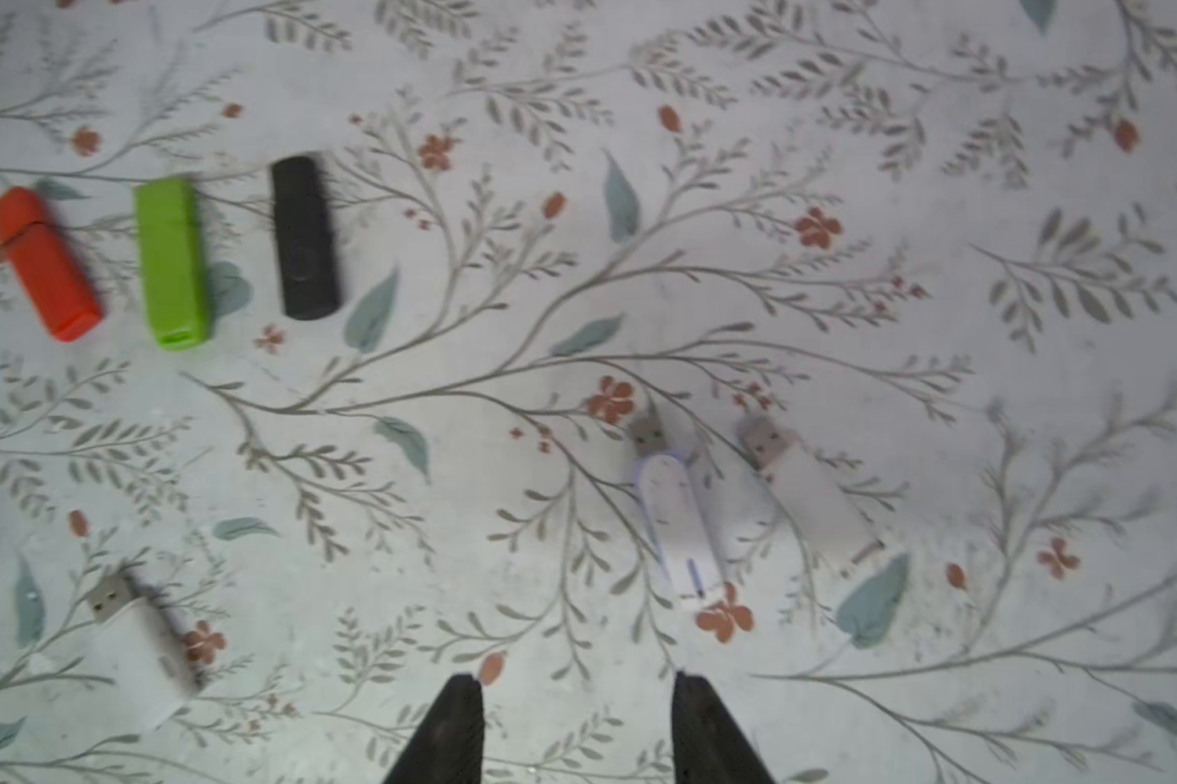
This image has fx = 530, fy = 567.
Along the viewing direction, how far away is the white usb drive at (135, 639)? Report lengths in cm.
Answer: Somewhere near 18.1 cm.
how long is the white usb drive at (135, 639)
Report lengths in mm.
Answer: My estimate is 52 mm.
